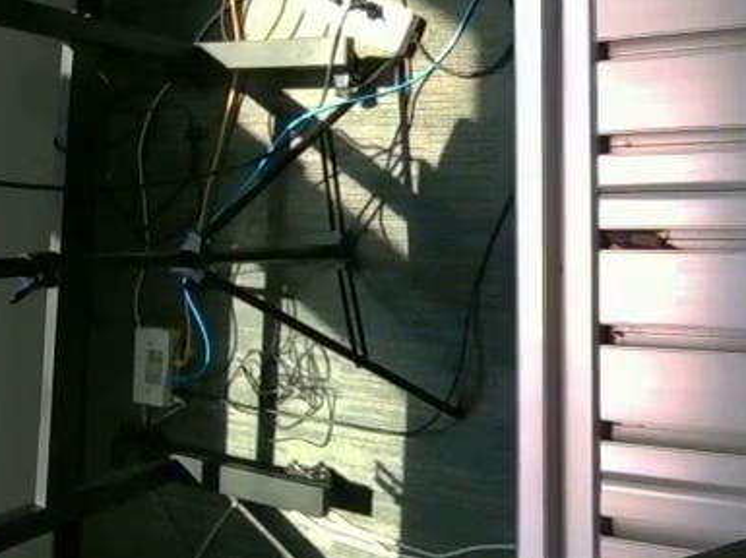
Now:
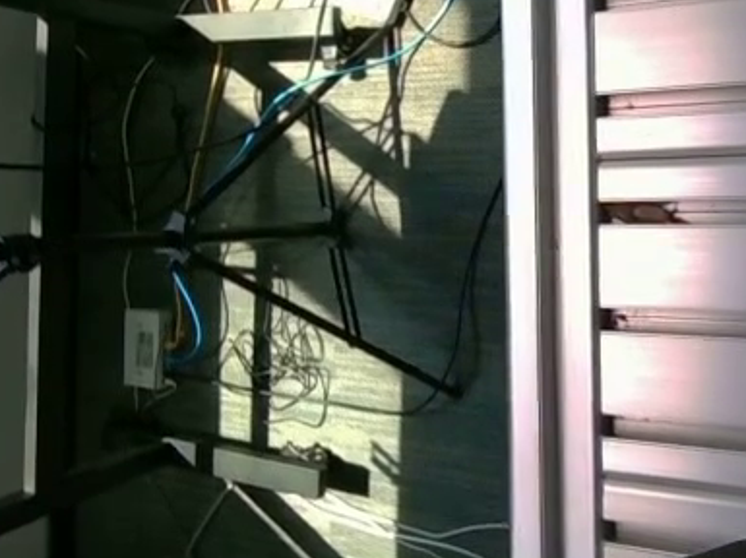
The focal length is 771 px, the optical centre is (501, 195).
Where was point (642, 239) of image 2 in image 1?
[638, 262]
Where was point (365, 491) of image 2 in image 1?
[368, 510]
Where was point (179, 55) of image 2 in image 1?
[195, 80]
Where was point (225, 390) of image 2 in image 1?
[232, 409]
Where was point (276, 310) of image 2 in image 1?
[284, 330]
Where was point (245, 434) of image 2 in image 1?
[250, 453]
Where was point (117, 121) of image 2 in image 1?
[133, 143]
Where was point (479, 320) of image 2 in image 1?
[483, 343]
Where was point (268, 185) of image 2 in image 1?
[279, 207]
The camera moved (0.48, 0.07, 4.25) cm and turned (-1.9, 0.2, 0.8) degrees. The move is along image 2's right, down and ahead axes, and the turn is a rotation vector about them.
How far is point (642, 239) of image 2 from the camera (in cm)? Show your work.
Match in image 1: (638, 262)
Lens distortion: small
Without the rotation = (638, 262) rotated by (1.9, -0.2, -0.8) degrees = (636, 234)
Parallax in x = 636 - 642 = -6 px, too small to triangulate
Estimated depth ~ 33.6 cm
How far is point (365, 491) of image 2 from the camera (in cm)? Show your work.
Match in image 1: (368, 510)
Lens distortion: small
Without the rotation = (368, 510) rotated by (1.9, -0.2, -0.8) degrees = (371, 483)
Parallax in y = 483 - 491 = -8 px, too small to triangulate
Estimated depth ~ 136.2 cm
